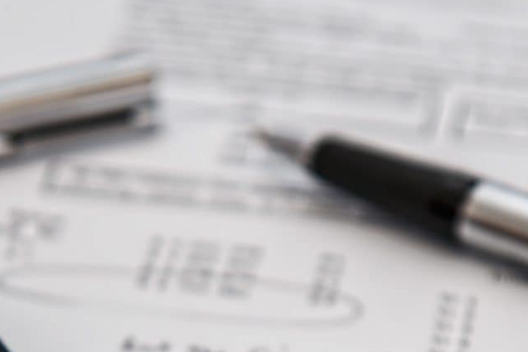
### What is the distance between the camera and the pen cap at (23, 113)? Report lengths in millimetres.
Roughly 432 millimetres.

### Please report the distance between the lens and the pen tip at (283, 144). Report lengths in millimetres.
Roughly 423 millimetres.

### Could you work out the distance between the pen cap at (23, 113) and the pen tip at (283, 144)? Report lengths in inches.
Roughly 2.1 inches.

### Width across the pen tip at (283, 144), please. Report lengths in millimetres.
Roughly 5 millimetres.

